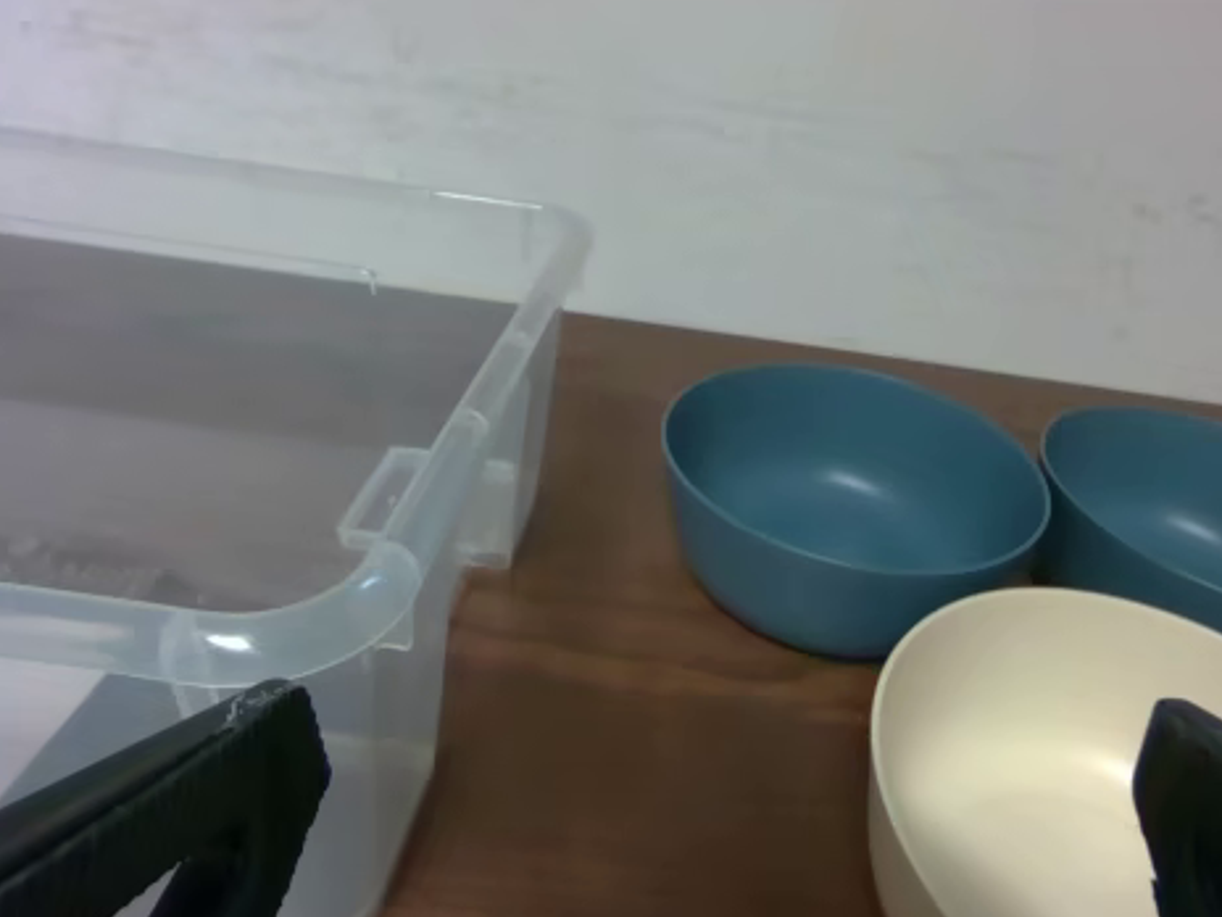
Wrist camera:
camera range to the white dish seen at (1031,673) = 30 centimetres
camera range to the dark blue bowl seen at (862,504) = 44 centimetres
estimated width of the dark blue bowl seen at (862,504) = 16 centimetres
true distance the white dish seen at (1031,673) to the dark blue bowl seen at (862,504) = 16 centimetres
